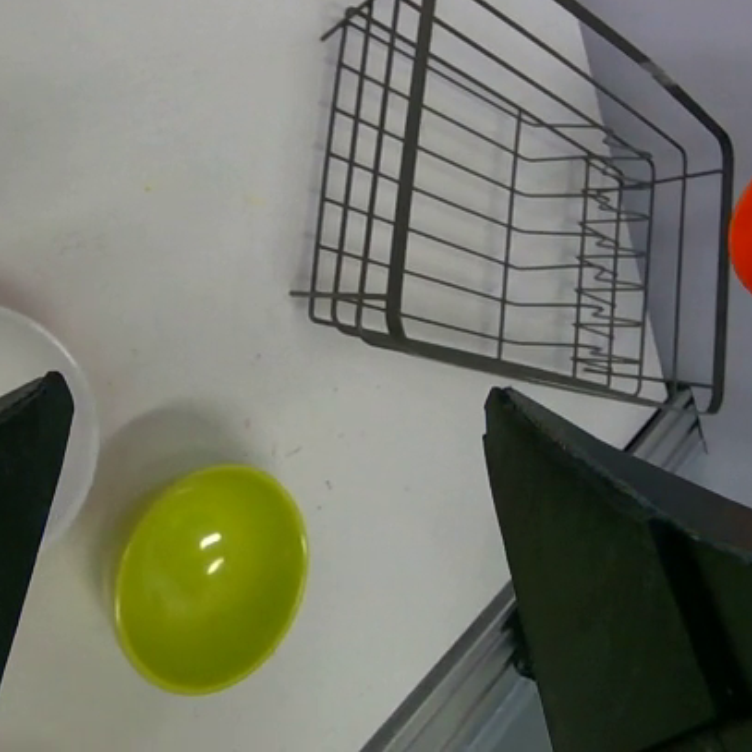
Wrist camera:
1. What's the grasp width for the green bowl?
10 centimeters
